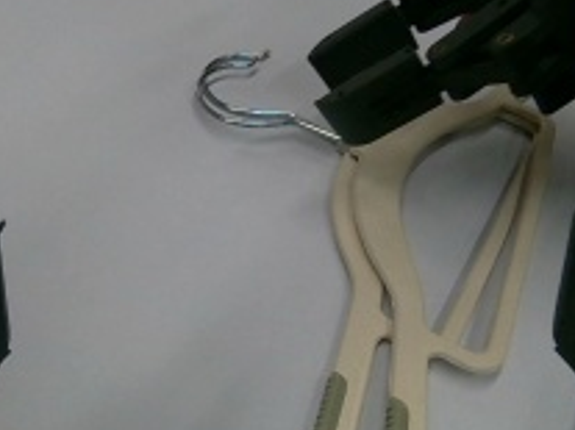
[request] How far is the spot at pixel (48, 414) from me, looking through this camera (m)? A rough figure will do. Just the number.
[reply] 0.16
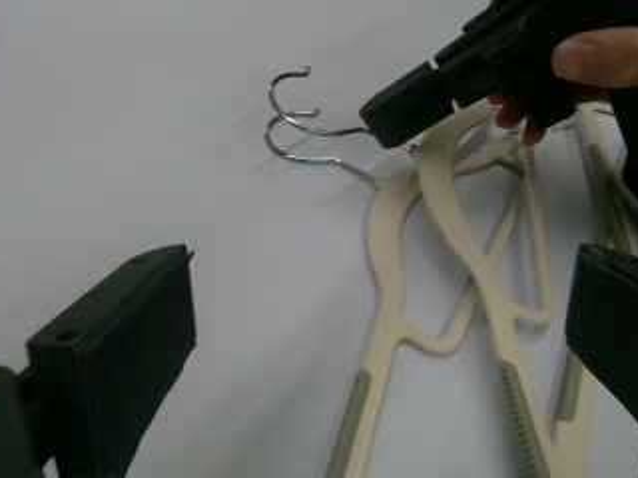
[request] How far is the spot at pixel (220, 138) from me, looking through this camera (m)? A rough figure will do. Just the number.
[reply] 0.25
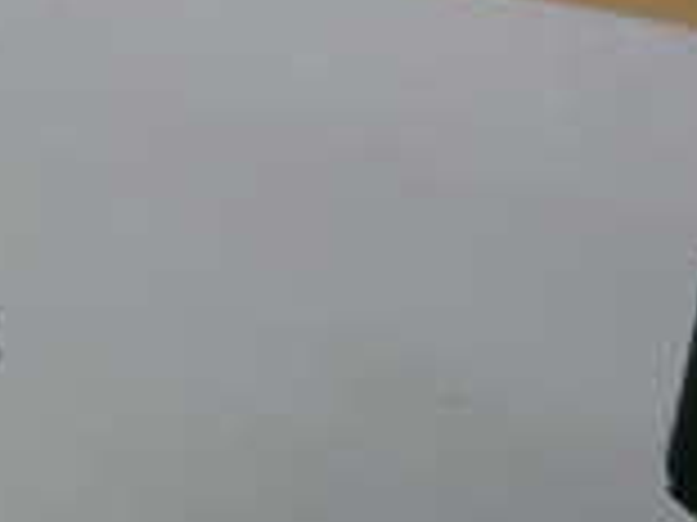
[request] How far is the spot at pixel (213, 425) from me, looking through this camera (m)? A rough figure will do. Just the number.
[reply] 0.27
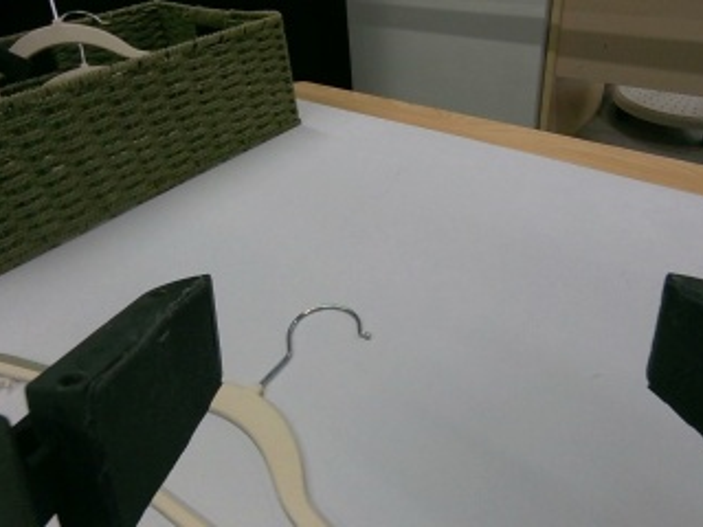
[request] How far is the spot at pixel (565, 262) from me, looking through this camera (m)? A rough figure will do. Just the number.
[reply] 0.32
